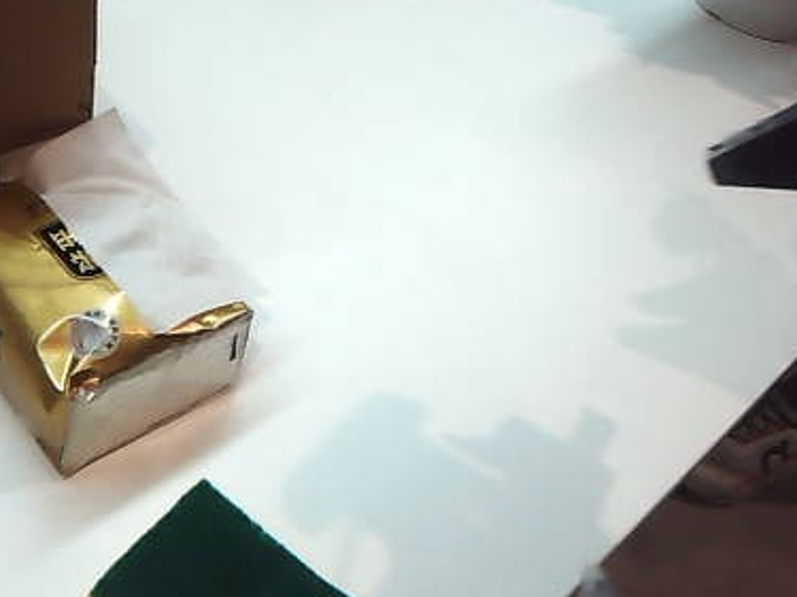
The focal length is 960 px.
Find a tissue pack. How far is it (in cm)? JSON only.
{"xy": [60, 336], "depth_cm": 41.5}
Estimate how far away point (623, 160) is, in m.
0.717
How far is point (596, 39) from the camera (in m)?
0.852
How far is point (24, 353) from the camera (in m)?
0.420
